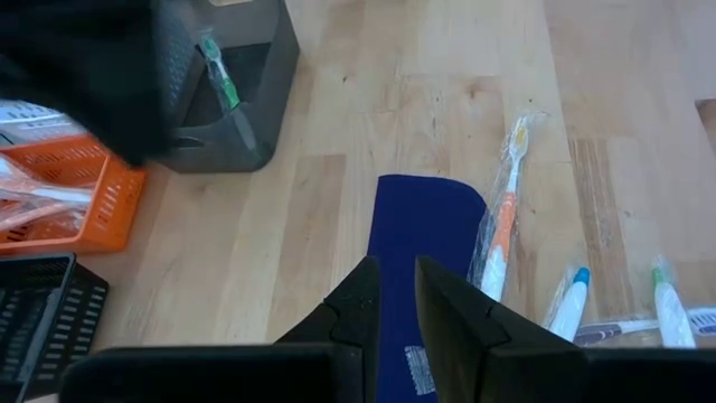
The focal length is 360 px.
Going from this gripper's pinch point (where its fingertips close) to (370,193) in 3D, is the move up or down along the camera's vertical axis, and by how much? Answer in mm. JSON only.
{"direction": "up", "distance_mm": 30}

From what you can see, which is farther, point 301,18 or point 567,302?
point 301,18

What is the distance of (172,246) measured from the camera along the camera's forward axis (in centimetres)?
33.3

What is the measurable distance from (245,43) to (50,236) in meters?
0.29

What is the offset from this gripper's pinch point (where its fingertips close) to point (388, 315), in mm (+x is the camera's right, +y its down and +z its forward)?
(10, 60, 153)

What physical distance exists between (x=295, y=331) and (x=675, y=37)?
40.8 centimetres

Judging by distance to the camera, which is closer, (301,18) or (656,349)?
(656,349)

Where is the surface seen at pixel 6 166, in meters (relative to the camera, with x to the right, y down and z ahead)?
(-0.345, -0.038, 0.349)

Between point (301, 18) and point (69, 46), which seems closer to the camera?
point (69, 46)

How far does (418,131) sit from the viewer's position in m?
0.33

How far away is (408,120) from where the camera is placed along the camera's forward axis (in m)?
0.34

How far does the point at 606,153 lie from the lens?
0.28 meters

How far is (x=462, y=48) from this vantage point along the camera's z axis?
14.06 inches

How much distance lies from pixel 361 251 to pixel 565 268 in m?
0.15

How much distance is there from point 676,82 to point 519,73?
0.390ft

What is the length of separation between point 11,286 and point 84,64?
1.025 feet

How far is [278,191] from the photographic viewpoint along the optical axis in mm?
333

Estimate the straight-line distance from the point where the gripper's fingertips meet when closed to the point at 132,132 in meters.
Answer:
0.16

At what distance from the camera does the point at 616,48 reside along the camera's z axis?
0.32 meters

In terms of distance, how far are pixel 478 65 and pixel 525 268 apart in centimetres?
19.8

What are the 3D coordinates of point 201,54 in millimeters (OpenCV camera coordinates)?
(-190, -180, 430)

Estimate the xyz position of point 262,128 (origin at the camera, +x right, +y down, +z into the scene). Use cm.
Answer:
(-8.8, -6.9, 32.3)

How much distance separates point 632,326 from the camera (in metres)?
0.23

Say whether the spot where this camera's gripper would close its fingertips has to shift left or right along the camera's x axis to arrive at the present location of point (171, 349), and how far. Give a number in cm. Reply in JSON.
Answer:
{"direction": "left", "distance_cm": 2.9}

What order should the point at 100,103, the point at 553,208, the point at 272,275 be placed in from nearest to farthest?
the point at 100,103
the point at 553,208
the point at 272,275

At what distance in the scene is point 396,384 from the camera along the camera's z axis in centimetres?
24.1

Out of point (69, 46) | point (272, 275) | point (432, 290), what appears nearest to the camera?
point (432, 290)
